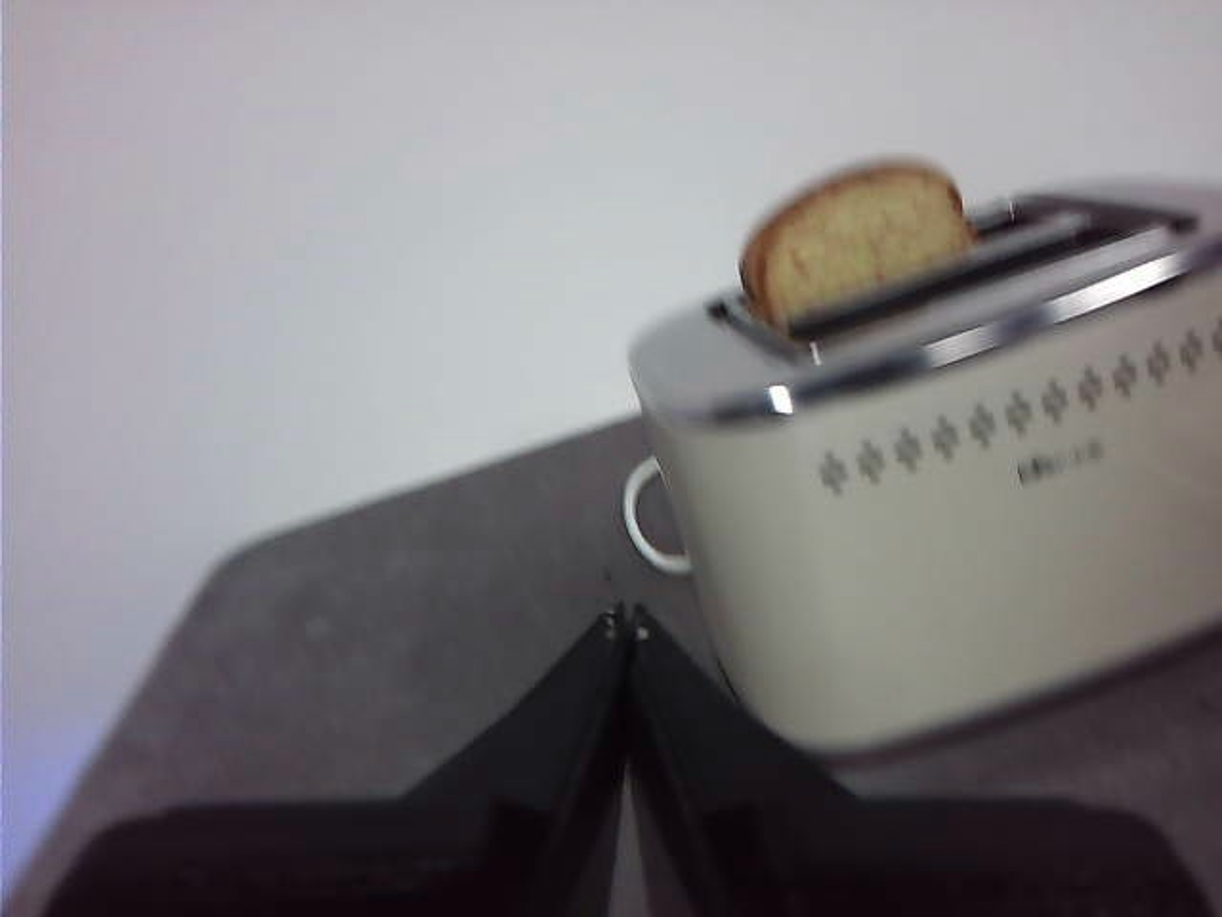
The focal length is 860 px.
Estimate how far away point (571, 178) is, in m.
0.743
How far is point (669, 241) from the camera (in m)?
0.780
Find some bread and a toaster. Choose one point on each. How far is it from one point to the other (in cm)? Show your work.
Bread: pixel (875, 224), depth ~ 37.4 cm
Toaster: pixel (944, 491), depth ~ 30.8 cm
Offset across the image ~ 11.3 cm
Depth offset = 37.4 - 30.8 = 6.6 cm
Straight-line distance = sqrt(offset across the image**2 + depth offset**2) = sqrt(11.3**2 + 6.6**2) = 13.1 cm
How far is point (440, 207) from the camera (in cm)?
73.3
